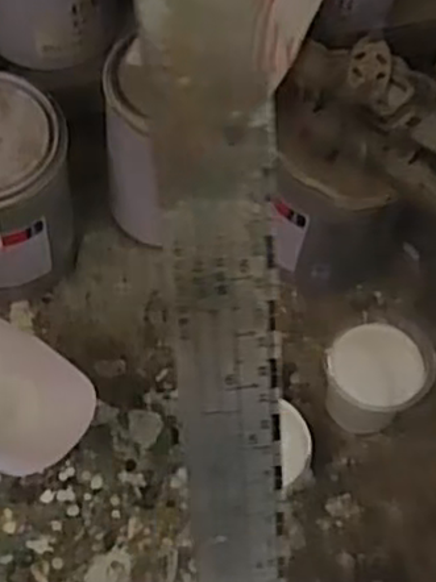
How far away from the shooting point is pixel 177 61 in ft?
0.720

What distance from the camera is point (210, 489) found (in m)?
0.280

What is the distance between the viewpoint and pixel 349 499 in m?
0.596

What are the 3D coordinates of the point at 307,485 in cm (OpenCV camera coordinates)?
(6.2, 13.7, 59.8)

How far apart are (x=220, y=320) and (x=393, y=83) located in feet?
1.077

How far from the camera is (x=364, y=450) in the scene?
2.012ft

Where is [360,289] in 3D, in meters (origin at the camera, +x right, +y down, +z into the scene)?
(0.108, 0.000, 0.673)

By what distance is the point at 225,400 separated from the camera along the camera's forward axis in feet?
0.873

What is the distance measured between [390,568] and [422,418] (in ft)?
0.366

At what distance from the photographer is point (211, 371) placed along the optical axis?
26.0cm

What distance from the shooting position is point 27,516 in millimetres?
567

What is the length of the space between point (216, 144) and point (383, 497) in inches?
16.83

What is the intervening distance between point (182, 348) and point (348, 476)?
381 millimetres

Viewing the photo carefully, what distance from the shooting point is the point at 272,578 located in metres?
0.301

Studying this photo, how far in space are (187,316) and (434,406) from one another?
42.0cm

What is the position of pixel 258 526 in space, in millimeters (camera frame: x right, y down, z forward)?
(14, 81, 288)

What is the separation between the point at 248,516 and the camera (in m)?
0.287
